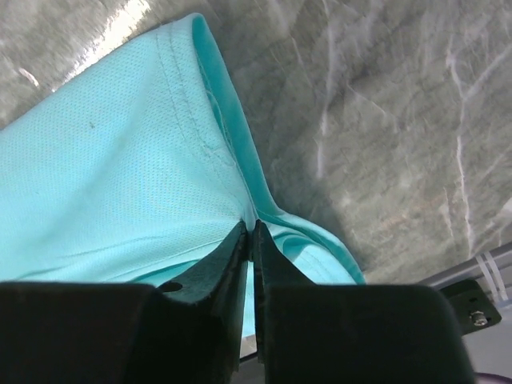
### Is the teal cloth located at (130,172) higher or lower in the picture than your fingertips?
higher

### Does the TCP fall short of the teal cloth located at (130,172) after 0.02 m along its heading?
yes

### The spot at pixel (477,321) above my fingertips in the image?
no

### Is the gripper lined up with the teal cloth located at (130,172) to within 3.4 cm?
no

